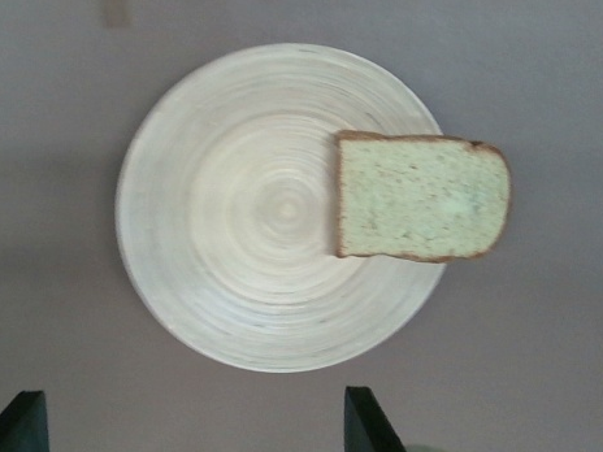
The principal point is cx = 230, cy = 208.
1. If the camera's axes are x forward, y right, z down, what are the coordinates of the bread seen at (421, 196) relative to the camera, in mm?
(428, 163, -10)
